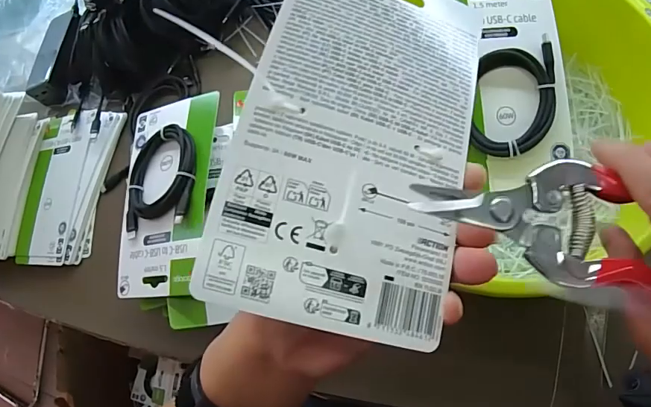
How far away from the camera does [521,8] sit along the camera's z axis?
31.7 cm

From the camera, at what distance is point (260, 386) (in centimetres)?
21.5

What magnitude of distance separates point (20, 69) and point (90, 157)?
0.593 ft

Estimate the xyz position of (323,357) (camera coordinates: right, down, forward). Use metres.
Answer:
(-0.001, 0.072, 0.208)

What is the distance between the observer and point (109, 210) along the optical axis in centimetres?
45.7

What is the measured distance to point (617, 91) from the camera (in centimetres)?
31.9

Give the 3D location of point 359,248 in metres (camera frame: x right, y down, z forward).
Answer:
(0.013, 0.018, 0.179)

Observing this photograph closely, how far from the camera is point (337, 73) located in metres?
0.20

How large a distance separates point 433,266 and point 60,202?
451 mm

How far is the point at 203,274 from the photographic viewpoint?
6.45 inches

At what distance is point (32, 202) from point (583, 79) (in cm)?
60.3

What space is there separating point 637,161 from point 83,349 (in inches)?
32.65

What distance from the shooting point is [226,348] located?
21.3 centimetres

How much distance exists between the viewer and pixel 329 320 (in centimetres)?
16.9

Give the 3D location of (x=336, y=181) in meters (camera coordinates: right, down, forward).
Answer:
(0.004, -0.009, 0.185)

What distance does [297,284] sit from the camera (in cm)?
17.0
